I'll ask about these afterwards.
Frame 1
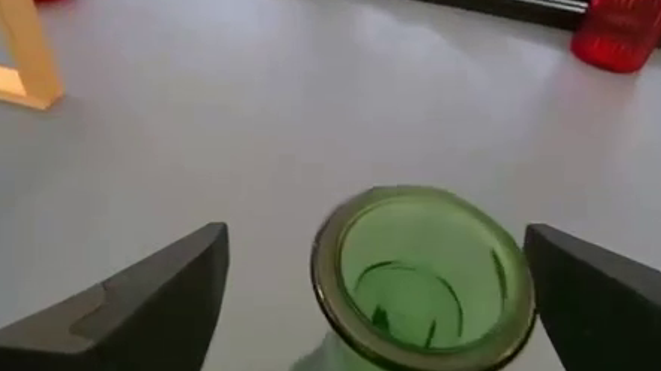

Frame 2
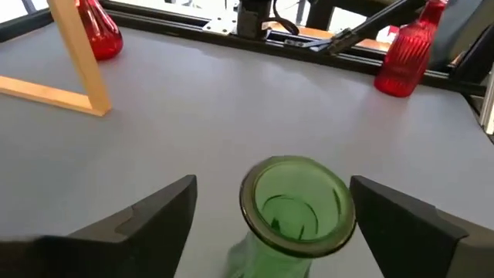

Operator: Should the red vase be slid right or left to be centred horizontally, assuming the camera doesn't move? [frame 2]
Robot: Left
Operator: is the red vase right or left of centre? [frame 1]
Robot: Right
